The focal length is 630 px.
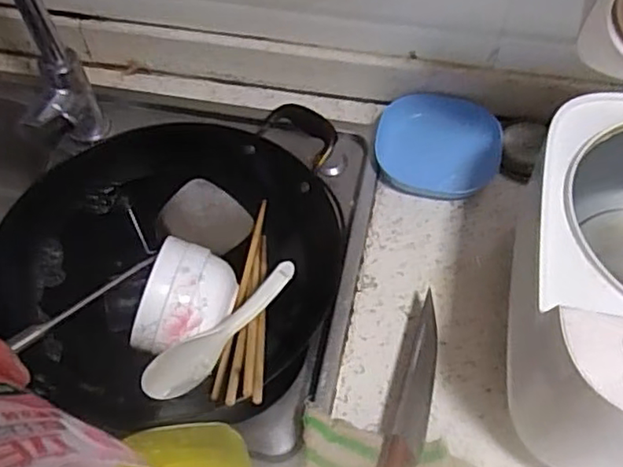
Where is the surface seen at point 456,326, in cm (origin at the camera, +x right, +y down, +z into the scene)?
(13.6, 8.7, 58.7)

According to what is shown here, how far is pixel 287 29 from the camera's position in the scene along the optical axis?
27.30 inches

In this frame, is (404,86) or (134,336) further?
(404,86)

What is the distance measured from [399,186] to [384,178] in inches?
0.73

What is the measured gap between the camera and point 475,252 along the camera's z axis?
2.059 feet

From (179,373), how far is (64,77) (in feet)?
1.05

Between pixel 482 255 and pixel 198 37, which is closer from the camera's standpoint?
pixel 482 255

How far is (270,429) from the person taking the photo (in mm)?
547

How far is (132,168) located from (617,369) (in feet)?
1.73

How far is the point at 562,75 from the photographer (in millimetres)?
658

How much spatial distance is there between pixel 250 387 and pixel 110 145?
328 mm

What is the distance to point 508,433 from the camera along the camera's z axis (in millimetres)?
530

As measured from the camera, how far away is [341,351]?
0.57 meters

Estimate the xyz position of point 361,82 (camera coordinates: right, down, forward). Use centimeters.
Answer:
(5.7, -17.3, 71.7)

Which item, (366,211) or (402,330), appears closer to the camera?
(402,330)

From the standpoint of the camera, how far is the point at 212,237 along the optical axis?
0.68 metres

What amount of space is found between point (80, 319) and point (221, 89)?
1.059 feet

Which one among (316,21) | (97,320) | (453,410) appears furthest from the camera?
(316,21)

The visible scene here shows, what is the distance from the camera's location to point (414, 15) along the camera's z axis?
2.158 ft

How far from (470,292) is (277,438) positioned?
227 millimetres

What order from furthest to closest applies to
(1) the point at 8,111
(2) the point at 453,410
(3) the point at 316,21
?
1. (1) the point at 8,111
2. (3) the point at 316,21
3. (2) the point at 453,410

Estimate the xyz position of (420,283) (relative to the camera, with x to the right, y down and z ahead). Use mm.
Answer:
(106, 49, 611)

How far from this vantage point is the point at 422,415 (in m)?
0.53
